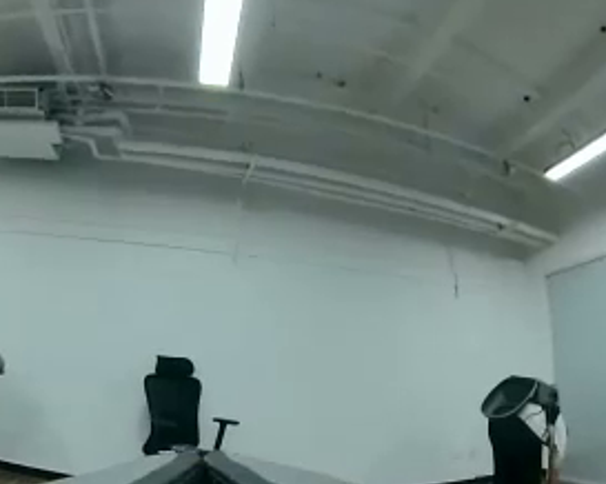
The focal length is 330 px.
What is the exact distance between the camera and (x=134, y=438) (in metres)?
2.034

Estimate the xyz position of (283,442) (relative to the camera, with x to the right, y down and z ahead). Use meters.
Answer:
(-0.094, 1.633, 2.478)

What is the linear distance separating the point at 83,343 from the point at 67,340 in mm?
131

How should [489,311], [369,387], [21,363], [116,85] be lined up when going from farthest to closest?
[489,311] → [369,387] → [116,85] → [21,363]

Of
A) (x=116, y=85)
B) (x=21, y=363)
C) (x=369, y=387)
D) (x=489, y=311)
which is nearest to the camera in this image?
(x=21, y=363)

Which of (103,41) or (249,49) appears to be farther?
(249,49)

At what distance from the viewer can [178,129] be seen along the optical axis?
277.7 cm

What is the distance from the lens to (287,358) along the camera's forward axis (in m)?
2.734

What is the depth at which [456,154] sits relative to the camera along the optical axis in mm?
3488

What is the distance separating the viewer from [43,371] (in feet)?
6.286

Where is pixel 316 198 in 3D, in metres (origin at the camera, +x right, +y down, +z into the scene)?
(0.138, -0.429, 3.412)

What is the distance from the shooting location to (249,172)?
105.93 inches

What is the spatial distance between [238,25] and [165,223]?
1726 millimetres

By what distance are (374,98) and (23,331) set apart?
3.816 m

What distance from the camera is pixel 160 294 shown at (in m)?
2.509

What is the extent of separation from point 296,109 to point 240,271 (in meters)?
1.506

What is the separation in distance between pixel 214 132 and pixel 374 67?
1550mm

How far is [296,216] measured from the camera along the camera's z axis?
324.8 cm

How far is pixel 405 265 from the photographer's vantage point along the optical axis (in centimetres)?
352.4

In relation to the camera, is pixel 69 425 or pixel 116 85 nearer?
pixel 69 425

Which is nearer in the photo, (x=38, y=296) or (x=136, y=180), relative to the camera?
(x=38, y=296)

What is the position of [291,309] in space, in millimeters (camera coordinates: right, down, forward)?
(-84, 585, 2897)

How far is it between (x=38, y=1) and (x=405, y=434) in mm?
4530
